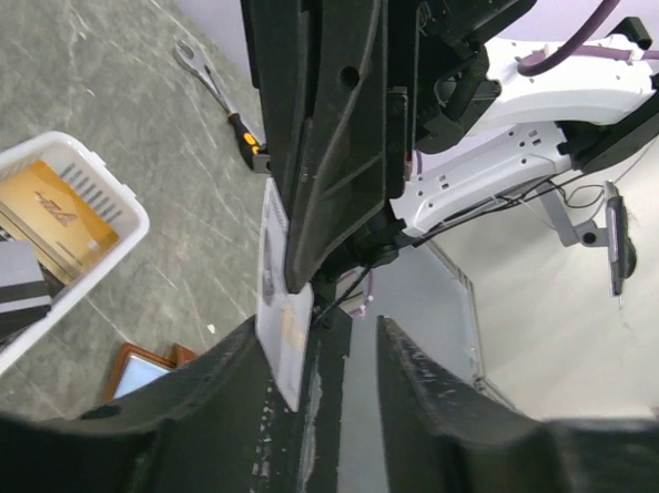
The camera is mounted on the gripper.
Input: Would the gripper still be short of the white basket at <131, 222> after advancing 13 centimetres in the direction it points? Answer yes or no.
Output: yes
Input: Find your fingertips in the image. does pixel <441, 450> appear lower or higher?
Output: lower
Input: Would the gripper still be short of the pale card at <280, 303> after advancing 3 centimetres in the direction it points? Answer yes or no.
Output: no
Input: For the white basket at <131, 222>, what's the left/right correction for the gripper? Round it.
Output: 7 inches to the left
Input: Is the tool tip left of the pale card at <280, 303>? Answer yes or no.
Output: no
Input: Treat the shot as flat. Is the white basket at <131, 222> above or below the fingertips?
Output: above
